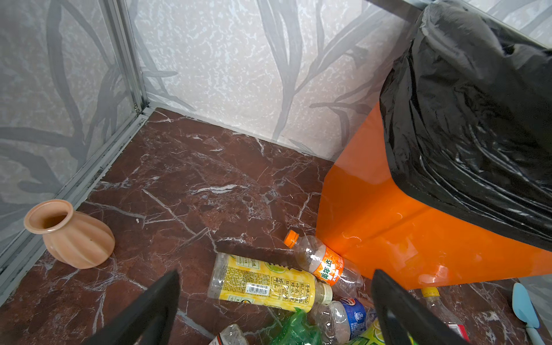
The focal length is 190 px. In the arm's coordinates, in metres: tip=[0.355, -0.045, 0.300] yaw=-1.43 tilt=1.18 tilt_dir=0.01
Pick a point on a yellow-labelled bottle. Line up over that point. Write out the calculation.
Yellow-labelled bottle: at (266, 284)
Going straight down, the gripper lands at: (218, 326)
Offset right in the picture ≈ 0.060 m
Offset up in the picture ≈ 0.047 m
Picture right, in the arm's axes = (cos(yaw), sin(yaw)) = (cos(-1.43), sin(-1.43)) = (0.140, -0.990)
Picture up, in the arm's axes = (-sin(yaw), cos(yaw)) = (0.990, 0.140)
Move = offset right * picture right + offset up * picture up = 0.060 * (0.140, -0.990) + 0.047 * (0.990, 0.140) = (0.055, -0.053) m
Goal = tip + move = (0.355, -0.045) + (0.055, -0.053) = (0.410, -0.098) m
Distance to move = sqrt(0.055^2 + (-0.053)^2) = 0.076 m
Lined up before moving (within 0.02 m)? 0.076 >= 0.02, so no
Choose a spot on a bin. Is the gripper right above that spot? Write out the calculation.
Bin: at (388, 215)
Going straight down, the gripper lands at: (218, 326)
Offset right in the picture ≈ 0.192 m
Offset up in the picture ≈ 0.105 m
Picture right, in the arm's axes = (cos(yaw), sin(yaw)) = (cos(-1.43), sin(-1.43)) = (0.140, -0.990)
Picture up, in the arm's axes = (-sin(yaw), cos(yaw)) = (0.990, 0.140)
Move = offset right * picture right + offset up * picture up = 0.192 * (0.140, -0.990) + 0.105 * (0.990, 0.140) = (0.131, -0.175) m
Goal = tip + move = (0.355, -0.045) + (0.131, -0.175) = (0.486, -0.220) m
Distance to move = sqrt(0.131^2 + (-0.175)^2) = 0.219 m
Lined up (within 0.02 m)? 0.219 >= 0.02, so no
